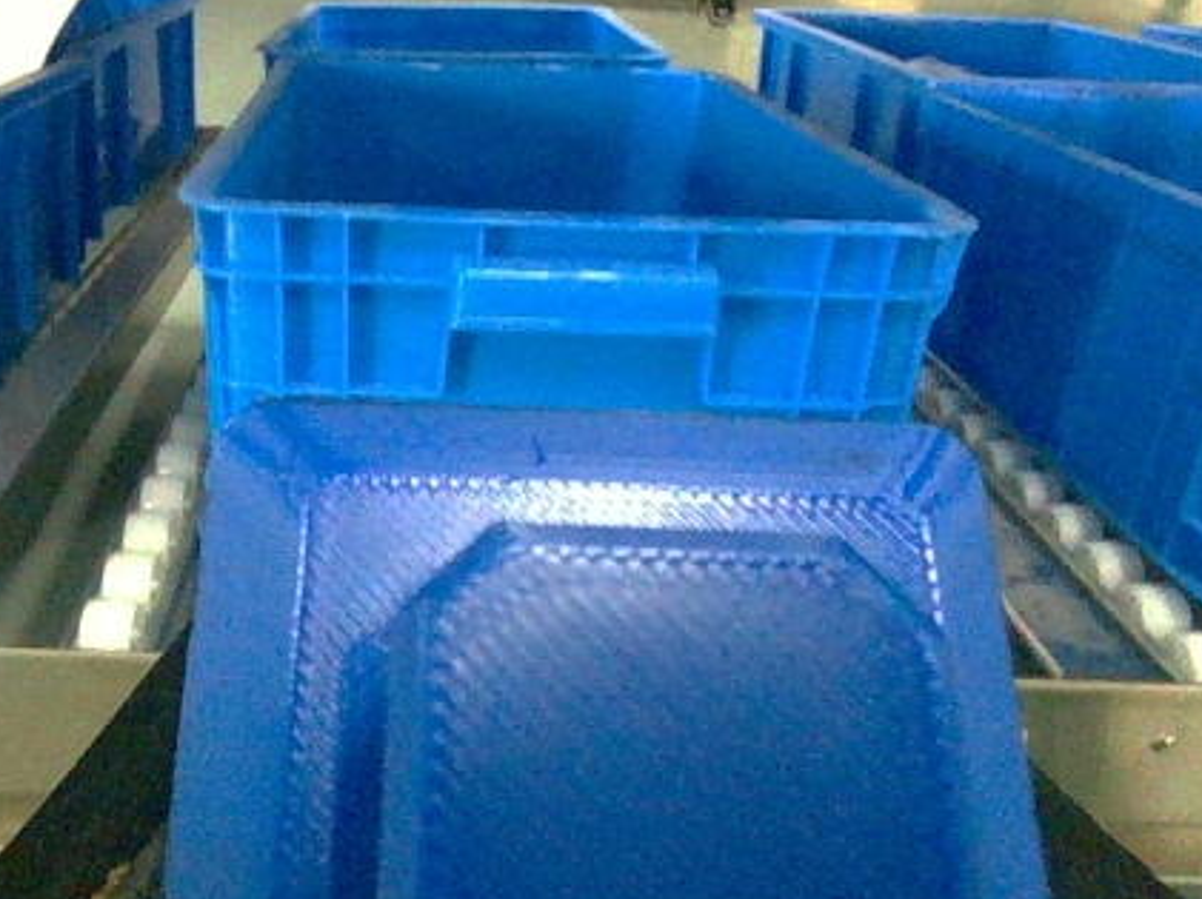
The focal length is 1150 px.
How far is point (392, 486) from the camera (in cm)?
6.7
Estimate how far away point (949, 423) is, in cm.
70.8
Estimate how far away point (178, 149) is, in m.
1.193
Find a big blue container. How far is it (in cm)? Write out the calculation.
Pixel: (432, 235)
Edges: (201, 242), (963, 239)
Size in the image = sqrt((963 - 201)^2 + (242 - 239)^2) = 762 px
Real size: about 30.1 cm
Distance from the camera = focal length * real size / size in the image = 1150 * 30.1 / 762 = 45.4 cm
